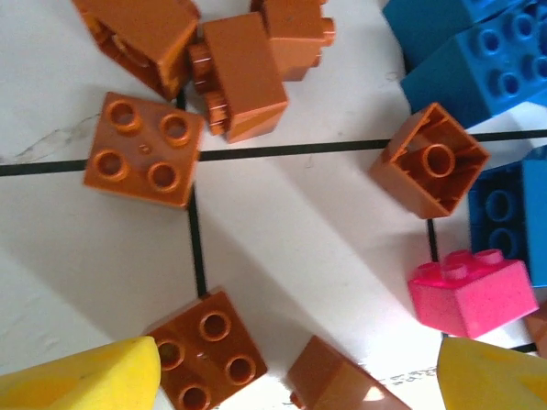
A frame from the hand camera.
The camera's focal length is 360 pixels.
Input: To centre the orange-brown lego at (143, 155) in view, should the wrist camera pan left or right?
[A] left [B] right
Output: A
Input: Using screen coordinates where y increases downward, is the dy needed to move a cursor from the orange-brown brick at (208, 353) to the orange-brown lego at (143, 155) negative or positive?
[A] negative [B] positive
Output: A
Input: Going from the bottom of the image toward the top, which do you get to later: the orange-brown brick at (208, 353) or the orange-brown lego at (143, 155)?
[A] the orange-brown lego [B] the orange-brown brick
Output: A
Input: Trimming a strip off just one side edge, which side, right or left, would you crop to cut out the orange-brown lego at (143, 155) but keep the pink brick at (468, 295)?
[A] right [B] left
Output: B
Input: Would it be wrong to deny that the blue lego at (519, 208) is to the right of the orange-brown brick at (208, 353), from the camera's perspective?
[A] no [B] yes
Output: B
